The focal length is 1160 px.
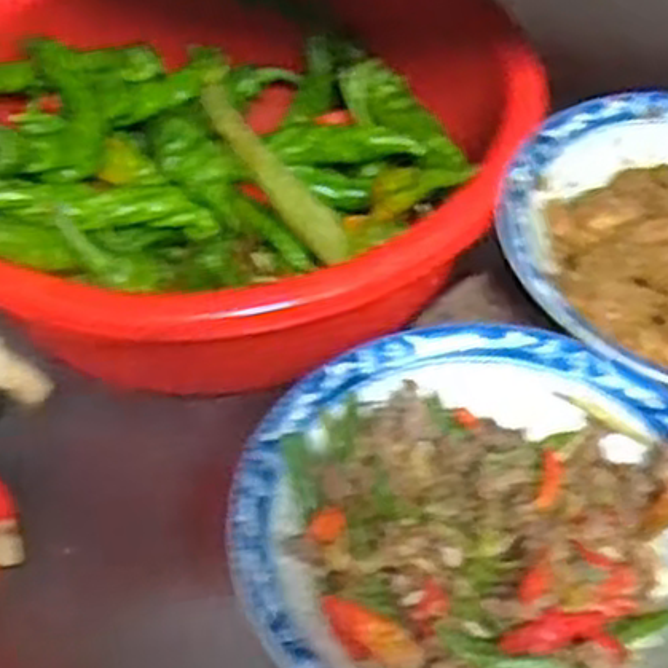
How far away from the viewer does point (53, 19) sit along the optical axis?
2.699ft

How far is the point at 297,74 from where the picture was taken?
85.1 centimetres

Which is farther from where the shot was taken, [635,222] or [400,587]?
[635,222]

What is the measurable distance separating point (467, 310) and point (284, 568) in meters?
0.220

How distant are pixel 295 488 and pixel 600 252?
0.696 ft

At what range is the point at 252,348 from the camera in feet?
2.121

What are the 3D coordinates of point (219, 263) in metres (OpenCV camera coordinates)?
(-0.067, -0.041, 0.670)

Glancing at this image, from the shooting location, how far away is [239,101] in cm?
86.1

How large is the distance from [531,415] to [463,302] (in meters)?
0.125

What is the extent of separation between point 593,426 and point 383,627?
0.465 ft

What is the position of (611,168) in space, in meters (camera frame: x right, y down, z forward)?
(0.163, -0.098, 0.683)

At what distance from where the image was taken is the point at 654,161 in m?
0.683

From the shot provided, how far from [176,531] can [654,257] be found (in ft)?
1.001

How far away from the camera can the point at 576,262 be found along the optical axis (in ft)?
2.013

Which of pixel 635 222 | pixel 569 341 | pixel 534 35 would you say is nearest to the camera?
pixel 569 341

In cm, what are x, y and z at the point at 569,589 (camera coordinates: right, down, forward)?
(9.7, 10.5, 49.4)

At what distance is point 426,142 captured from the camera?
0.734m

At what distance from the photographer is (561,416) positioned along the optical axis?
557 mm

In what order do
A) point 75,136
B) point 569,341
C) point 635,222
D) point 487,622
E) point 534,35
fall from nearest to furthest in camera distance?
point 487,622
point 569,341
point 635,222
point 75,136
point 534,35

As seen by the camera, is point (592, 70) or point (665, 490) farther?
point (592, 70)

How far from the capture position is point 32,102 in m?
0.763

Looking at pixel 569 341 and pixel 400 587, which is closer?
pixel 400 587

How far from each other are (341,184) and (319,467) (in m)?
0.282
